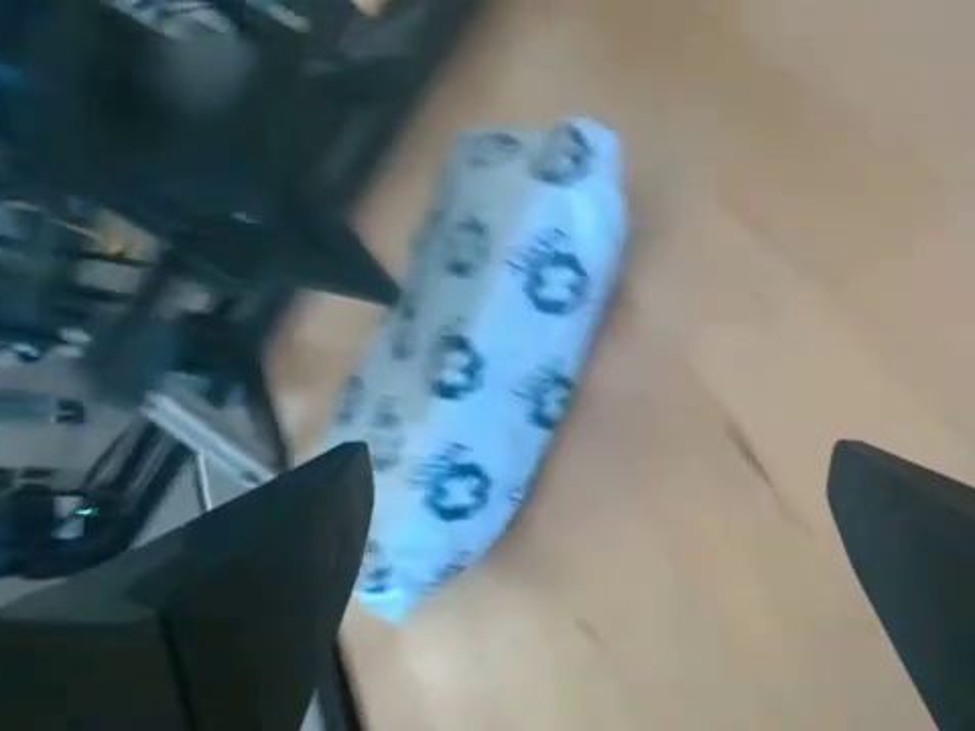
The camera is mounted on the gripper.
**Question:** camera to the packet seen at 484,348 distance pls
I need it in centimeters. No need to be exact.
**Answer:** 24 cm

**Question:** I'd like to know the width of the packet seen at 484,348. I need it in centimeters. No need to be exact.
**Answer:** 8 cm

**Question:** length the packet seen at 484,348 please
I need it in centimeters. No need to be exact.
**Answer:** 20 cm

